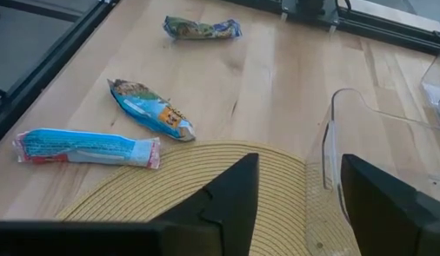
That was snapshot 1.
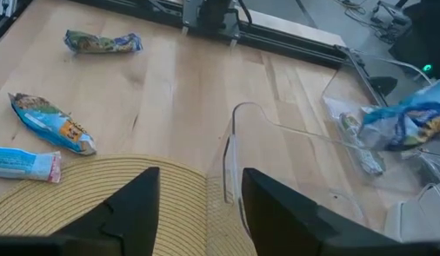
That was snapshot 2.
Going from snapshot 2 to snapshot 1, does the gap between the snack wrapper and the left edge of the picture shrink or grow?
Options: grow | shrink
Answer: grow
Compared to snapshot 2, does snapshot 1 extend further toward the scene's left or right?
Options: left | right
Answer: left
